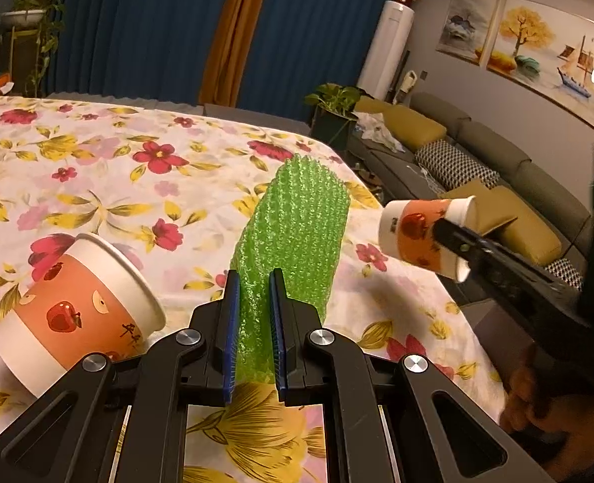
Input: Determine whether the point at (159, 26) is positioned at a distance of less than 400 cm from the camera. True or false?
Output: True.
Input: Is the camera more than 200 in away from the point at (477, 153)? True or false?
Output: False.
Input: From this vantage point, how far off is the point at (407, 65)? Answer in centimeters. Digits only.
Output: 284.2
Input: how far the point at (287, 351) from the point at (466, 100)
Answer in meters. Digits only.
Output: 2.930
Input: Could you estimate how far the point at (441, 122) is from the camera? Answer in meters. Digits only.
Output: 2.296
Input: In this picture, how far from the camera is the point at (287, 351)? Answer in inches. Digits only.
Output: 3.1
